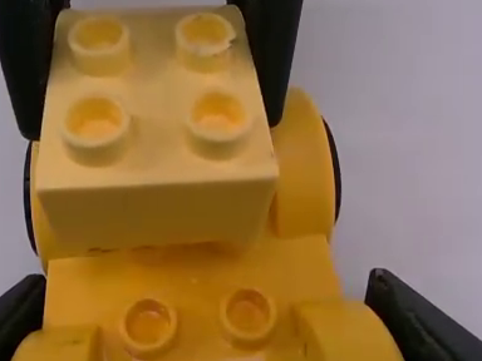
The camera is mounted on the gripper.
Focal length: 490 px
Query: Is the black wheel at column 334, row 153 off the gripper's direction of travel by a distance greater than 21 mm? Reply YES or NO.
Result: YES.
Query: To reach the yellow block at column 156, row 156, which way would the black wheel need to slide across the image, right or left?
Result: Left.
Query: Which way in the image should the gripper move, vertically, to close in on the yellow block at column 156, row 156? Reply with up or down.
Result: Up.
